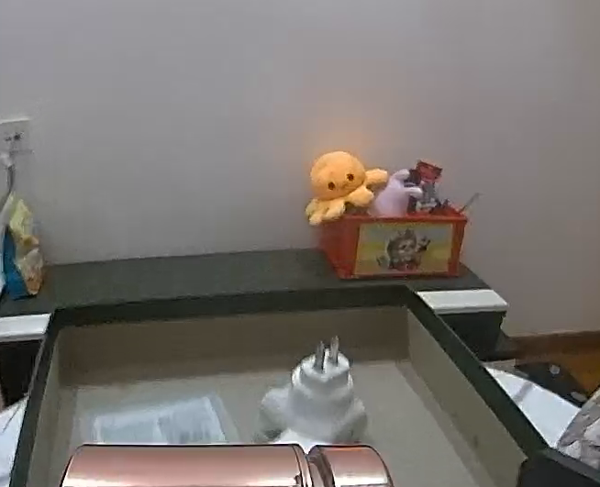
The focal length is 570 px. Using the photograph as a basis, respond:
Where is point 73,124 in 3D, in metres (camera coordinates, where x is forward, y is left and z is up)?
(1.228, 0.511, 0.295)

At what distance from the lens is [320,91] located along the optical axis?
1348 millimetres

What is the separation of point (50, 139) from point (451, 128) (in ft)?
3.312

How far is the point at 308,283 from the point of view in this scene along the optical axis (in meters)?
1.270

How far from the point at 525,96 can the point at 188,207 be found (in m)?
0.978

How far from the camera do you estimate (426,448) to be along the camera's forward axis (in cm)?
33.4

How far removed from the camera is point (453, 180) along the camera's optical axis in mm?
1517

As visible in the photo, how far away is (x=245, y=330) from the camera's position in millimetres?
408

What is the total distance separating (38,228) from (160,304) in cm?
104.7

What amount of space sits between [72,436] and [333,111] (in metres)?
1.170

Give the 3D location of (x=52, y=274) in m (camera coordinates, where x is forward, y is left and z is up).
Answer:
(1.259, 0.586, -0.061)

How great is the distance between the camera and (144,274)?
1.279 metres

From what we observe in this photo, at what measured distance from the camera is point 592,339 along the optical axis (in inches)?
73.45

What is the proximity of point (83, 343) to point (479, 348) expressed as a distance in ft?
3.546

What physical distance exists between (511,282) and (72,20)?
55.95 inches

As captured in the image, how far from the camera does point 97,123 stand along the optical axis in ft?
4.081

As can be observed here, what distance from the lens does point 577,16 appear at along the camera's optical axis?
1437 mm

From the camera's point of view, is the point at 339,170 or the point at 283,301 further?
the point at 339,170

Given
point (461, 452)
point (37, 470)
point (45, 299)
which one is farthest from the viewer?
point (45, 299)

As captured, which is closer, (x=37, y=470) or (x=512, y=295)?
(x=37, y=470)

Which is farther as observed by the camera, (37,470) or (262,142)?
(262,142)

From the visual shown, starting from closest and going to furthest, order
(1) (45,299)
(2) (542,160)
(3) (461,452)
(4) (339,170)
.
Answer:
1. (3) (461,452)
2. (1) (45,299)
3. (4) (339,170)
4. (2) (542,160)

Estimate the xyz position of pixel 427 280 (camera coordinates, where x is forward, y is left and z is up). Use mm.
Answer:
(1329, -306, -80)
